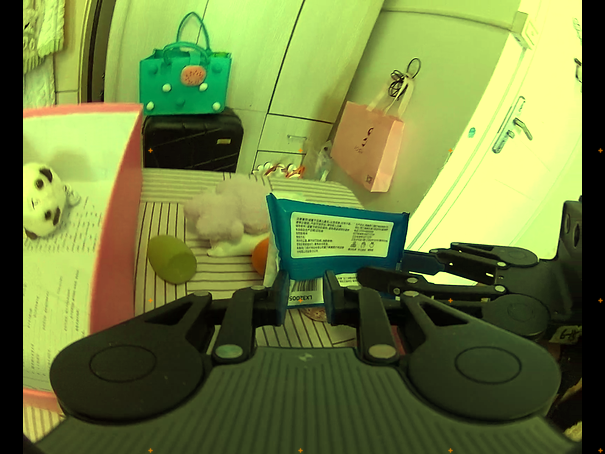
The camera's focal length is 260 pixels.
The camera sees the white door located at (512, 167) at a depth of 728 millimetres.
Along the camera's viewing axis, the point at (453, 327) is 64 millimetres out.
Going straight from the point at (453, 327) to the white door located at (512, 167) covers 1009 millimetres.
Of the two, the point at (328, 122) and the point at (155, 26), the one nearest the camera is the point at (155, 26).
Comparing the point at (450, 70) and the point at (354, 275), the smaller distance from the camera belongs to the point at (354, 275).
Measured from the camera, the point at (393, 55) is 848 millimetres away.
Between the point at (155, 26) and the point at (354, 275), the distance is 986 millimetres.
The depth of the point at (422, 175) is 739 millimetres.
